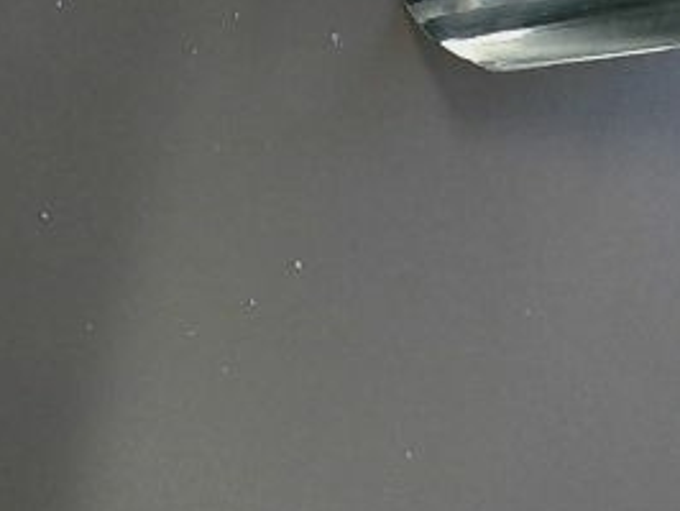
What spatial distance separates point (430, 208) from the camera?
327 mm

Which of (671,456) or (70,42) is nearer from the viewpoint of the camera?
(70,42)

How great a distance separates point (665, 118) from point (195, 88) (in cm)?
13.0

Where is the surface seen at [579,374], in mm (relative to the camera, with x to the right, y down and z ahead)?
(67, 33, 334)

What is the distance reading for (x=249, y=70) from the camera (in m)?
0.320

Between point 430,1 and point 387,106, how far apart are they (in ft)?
0.101

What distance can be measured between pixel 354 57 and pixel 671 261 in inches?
4.14

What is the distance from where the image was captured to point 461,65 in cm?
32.3

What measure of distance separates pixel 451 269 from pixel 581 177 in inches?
1.74

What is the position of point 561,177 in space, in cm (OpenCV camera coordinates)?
(6.1, -2.2, 32.9)

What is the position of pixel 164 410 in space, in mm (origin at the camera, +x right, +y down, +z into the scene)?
(-48, 43, 327)

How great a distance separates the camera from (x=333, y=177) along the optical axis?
1.063ft

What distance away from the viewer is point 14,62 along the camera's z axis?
0.315 m

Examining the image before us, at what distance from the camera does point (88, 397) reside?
0.325m

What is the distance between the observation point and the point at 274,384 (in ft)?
1.078

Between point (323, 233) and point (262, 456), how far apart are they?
6.4 centimetres

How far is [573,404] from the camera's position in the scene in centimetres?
33.5

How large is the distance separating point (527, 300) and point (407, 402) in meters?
0.044

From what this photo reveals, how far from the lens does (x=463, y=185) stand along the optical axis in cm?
32.7
